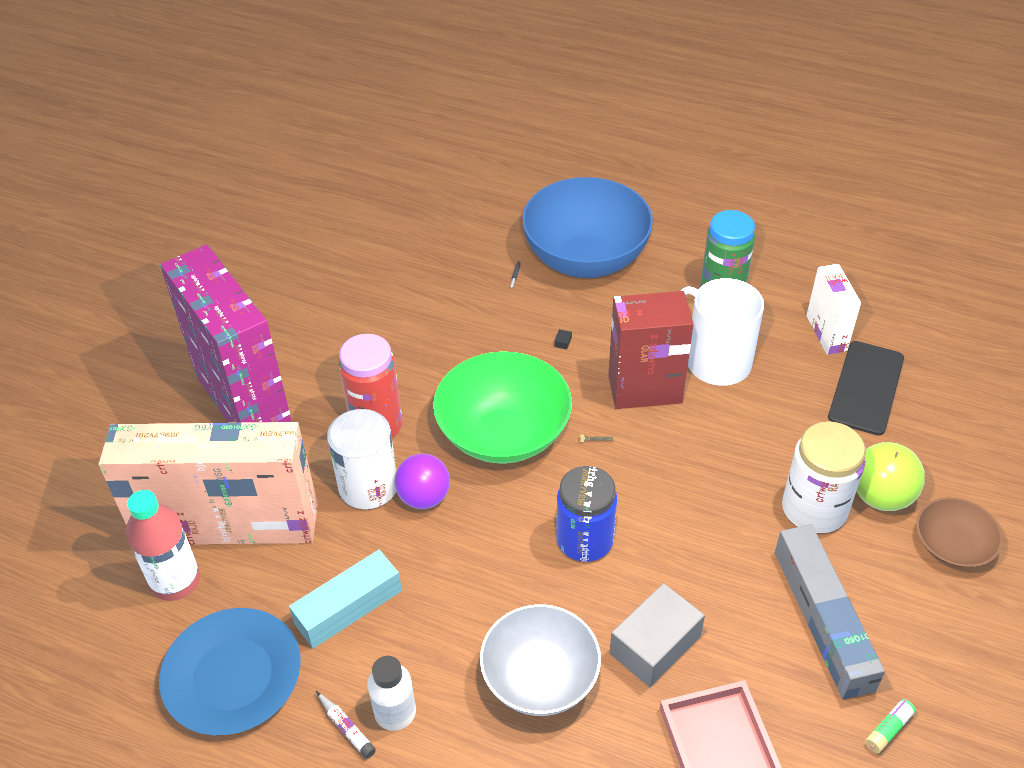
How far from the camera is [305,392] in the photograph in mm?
1571

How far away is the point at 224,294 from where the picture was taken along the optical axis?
1.400m

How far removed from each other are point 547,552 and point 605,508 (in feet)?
0.388

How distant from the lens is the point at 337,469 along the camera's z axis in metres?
1.398

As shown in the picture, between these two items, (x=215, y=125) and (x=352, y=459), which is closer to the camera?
(x=352, y=459)

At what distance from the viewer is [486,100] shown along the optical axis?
78.80 inches

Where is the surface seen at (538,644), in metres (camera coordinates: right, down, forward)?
(0.029, 0.289, 1.308)

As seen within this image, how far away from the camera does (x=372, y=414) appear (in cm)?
140.0

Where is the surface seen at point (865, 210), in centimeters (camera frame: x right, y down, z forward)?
(53.8, -26.4, 179.5)

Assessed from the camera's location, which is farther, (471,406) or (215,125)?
(215,125)

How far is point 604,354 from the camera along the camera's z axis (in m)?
1.607

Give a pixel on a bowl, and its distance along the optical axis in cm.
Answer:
(959, 532), 140.0 cm

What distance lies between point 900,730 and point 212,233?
3.871ft

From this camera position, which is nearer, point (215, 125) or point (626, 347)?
point (626, 347)

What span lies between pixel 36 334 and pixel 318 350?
401 millimetres

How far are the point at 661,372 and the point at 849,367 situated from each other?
27.1 centimetres

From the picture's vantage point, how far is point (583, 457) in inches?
58.67

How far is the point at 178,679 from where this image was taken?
1284mm
